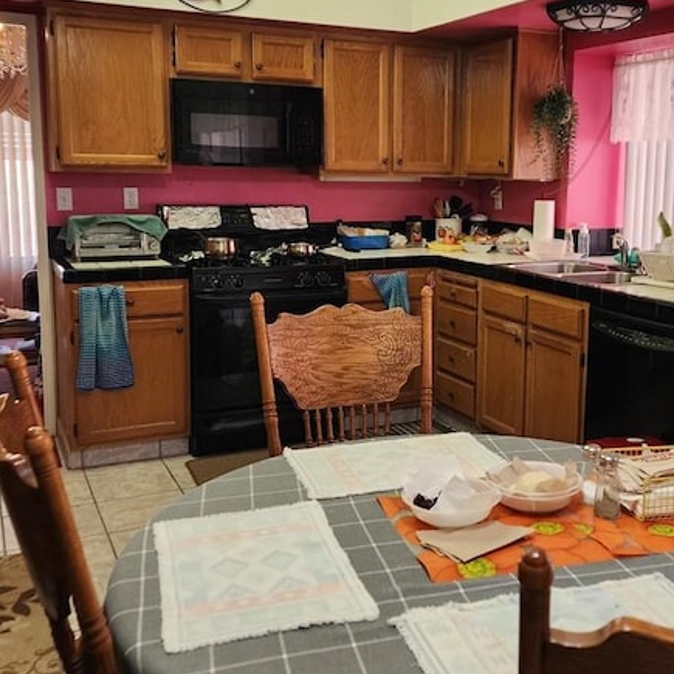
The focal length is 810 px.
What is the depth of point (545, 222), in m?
4.500
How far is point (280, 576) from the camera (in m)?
1.221
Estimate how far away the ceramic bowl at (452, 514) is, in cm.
139.0
